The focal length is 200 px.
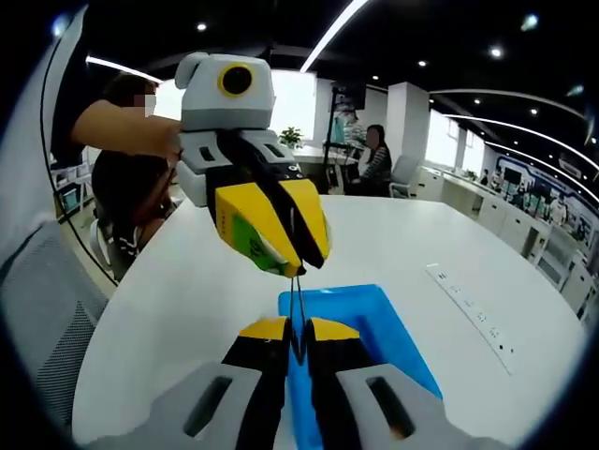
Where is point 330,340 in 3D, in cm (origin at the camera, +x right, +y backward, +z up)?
(1.4, -8.1, -5.2)

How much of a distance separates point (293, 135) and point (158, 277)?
3003mm

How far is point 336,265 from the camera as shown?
1.104ft

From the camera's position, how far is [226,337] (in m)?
0.193

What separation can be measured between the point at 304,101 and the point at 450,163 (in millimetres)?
4247

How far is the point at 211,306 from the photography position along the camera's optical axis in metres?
0.230

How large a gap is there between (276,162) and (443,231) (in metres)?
0.616

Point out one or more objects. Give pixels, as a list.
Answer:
- thin tweezers (297, 305)

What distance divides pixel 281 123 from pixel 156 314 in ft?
14.147

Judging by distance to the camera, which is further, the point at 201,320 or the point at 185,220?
the point at 185,220

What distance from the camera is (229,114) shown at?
0.126 m

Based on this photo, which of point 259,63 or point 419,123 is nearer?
point 259,63

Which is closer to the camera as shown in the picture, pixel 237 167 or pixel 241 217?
pixel 241 217

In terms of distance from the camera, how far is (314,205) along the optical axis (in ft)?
0.319

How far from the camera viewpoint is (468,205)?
243.5 cm

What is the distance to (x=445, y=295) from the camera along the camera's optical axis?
10.37 inches

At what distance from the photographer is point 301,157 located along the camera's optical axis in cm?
201.1

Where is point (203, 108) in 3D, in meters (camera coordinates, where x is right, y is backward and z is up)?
(-0.070, -0.111, 0.087)
